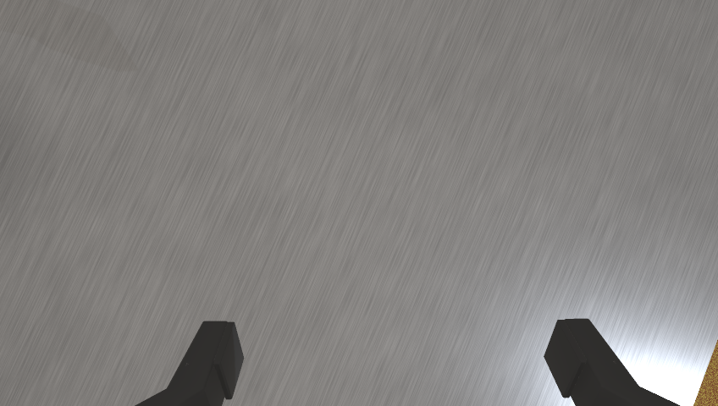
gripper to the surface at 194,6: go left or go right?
Left.

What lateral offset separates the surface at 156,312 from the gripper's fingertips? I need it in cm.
Left: 13.4 cm.

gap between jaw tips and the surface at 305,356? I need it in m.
~0.132 m.

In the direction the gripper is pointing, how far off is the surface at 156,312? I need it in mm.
~77 mm.

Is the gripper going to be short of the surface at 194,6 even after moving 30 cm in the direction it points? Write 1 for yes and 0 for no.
0

